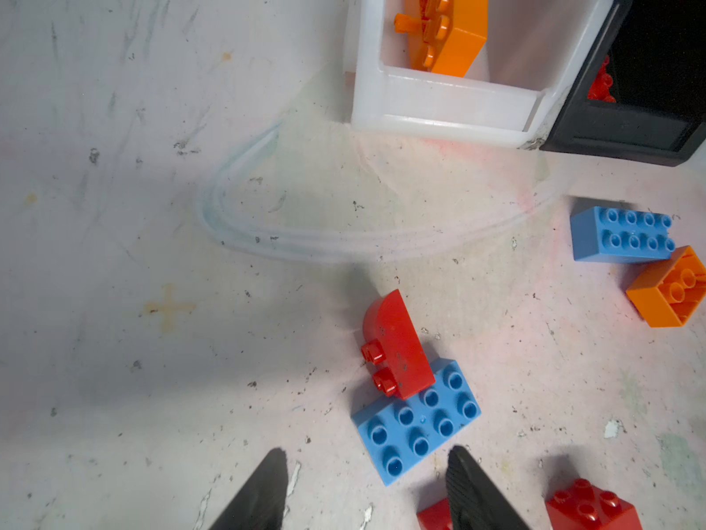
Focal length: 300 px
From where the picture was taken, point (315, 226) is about 17.8 centimetres away.
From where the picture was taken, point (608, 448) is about 18.5 centimetres away.
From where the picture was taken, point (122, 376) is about 14.6 centimetres away.
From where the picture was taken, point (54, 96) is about 16.8 centimetres away.
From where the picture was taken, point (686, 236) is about 23.4 centimetres away.
